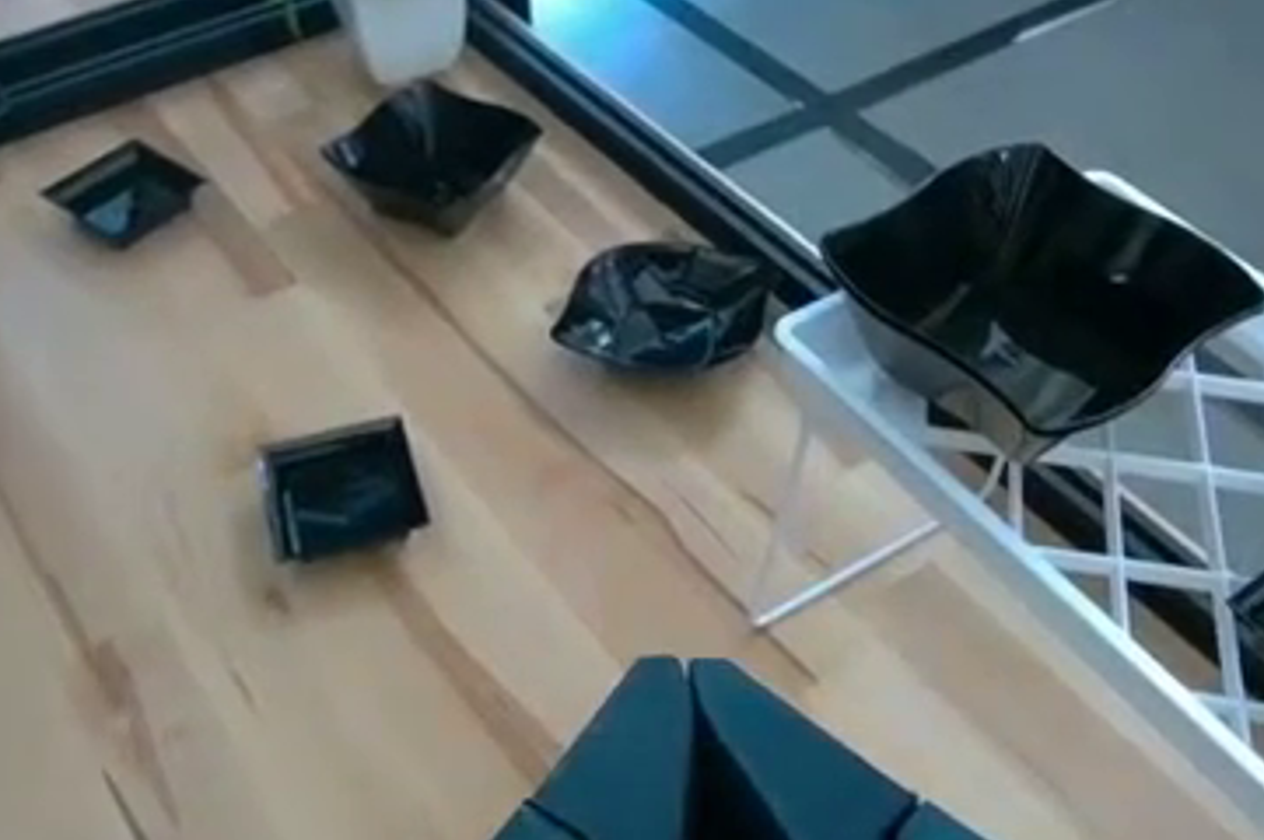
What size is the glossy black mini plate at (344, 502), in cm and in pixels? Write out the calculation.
True size ≈ 6.2 cm
Edges: (267, 509), (416, 472)
Size in pixels = √((416 − 267)² + (509 − 472)²) = 154 px
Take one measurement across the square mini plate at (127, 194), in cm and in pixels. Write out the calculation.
True size ≈ 6.0 cm
Edges: (78, 224), (177, 164)
Size in pixels = √((177 − 78)² + (224 − 164)²) = 116 px
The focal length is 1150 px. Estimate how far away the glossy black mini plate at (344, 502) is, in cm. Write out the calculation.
Distance from the camera = focal length × true size ÷ size in pixels = 1150 × 6.2 ÷ 154 = 46.3 cm
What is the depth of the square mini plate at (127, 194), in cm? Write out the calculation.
Distance from the camera = focal length × true size ÷ size in pixels = 1150 × 6.0 ÷ 116 = 59.5 cm
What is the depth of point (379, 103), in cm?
65.8
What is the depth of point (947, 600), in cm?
45.4
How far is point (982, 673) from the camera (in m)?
0.434
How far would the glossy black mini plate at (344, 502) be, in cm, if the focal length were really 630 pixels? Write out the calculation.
Distance from the camera = focal length × true size ÷ size in pixels = 630 × 6.2 ÷ 154 = 25.4 cm
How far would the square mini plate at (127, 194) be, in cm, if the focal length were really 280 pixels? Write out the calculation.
Distance from the camera = focal length × true size ÷ size in pixels = 280 × 6.0 ÷ 116 = 14.5 cm
